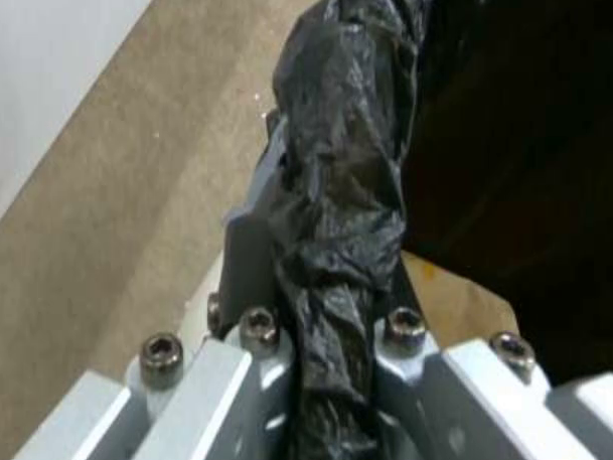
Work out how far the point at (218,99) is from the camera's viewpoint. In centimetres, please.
approx. 68.2 centimetres
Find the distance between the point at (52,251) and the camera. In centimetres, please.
approx. 50.9 centimetres
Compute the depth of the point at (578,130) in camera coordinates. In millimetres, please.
approx. 209 millimetres
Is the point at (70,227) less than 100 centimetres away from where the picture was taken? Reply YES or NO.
YES
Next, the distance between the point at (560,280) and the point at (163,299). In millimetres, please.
approx. 414 millimetres
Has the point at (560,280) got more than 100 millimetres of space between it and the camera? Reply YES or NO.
YES
